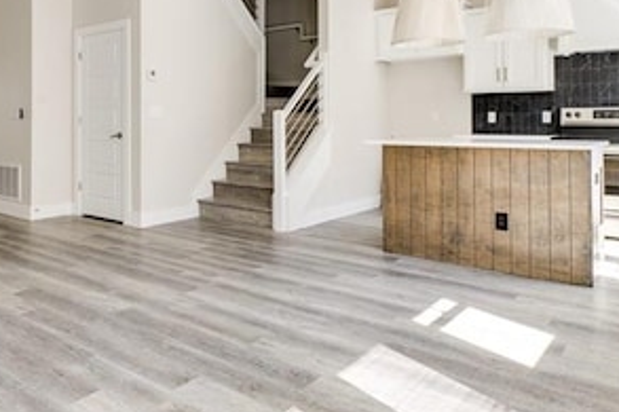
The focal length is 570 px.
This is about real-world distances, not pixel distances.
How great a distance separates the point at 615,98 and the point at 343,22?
2.63 metres

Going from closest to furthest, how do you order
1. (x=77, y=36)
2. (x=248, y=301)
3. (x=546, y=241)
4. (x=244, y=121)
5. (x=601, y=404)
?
(x=601, y=404)
(x=248, y=301)
(x=546, y=241)
(x=77, y=36)
(x=244, y=121)

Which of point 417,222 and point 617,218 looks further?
point 617,218

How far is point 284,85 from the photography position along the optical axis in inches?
305

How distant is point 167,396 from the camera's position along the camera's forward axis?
2.31m

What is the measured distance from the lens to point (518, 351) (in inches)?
122

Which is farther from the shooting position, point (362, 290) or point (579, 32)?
point (579, 32)

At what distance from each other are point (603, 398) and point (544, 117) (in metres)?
4.40

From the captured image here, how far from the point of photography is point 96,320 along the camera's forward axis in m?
3.02

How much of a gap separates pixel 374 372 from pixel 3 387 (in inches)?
61.4

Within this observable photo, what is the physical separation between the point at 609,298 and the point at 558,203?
658mm

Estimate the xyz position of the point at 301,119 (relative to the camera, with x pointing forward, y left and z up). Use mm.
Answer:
(6262, 124, 941)

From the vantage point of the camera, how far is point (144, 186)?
556 centimetres

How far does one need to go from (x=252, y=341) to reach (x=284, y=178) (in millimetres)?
2847

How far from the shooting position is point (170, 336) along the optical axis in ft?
9.47

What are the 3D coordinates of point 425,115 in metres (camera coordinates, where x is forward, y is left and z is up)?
(7.28, -1.30, 1.11)

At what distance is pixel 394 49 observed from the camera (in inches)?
274

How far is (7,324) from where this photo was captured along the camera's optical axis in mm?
2841

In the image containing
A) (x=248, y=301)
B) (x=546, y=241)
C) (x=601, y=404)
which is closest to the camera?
(x=601, y=404)

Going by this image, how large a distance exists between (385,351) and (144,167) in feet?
11.2

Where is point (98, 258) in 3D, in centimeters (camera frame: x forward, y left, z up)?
(427, 163, -42)

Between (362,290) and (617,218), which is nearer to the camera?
(362,290)

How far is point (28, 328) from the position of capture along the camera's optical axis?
2817mm
